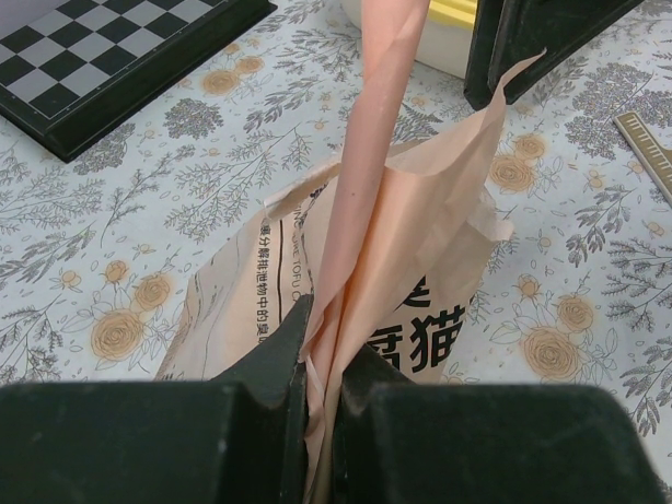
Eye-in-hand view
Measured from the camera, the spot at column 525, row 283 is 347 millimeters away.
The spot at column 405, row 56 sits 78 millimeters from the camera.
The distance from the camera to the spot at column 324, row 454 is 85 millimeters.
